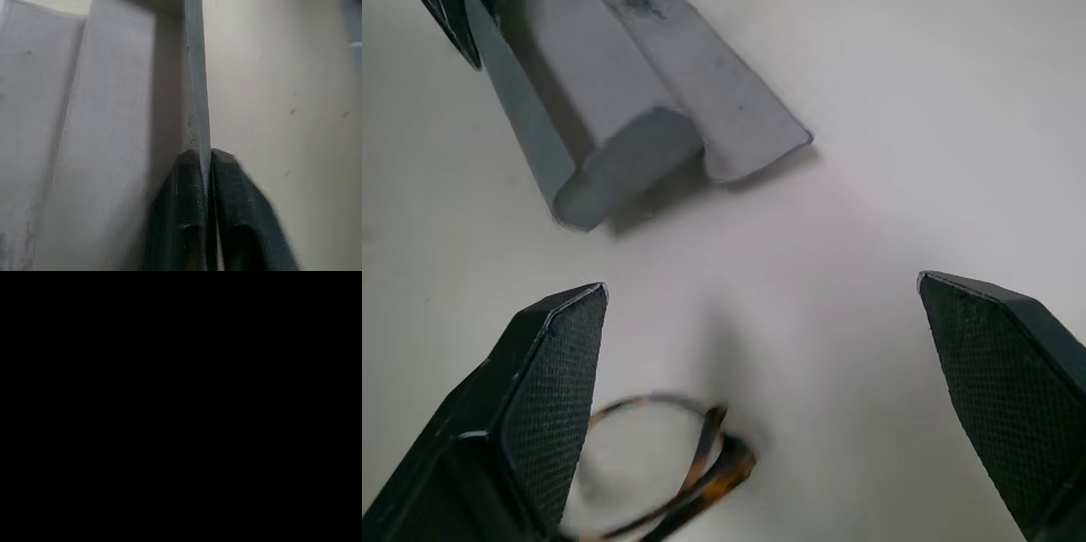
The range from the camera to the frames at 666,464 is 14 centimetres.
The image puts point 490,488 at a depth of 6 centimetres.
Relative to the camera, point 673,470 is deeper than point 588,338 by 5 centimetres.
Relative to the camera, point 1004,332 sits at a depth of 7 centimetres.
Measured from the camera, the closer of point 700,480 and point 592,243 is point 700,480.
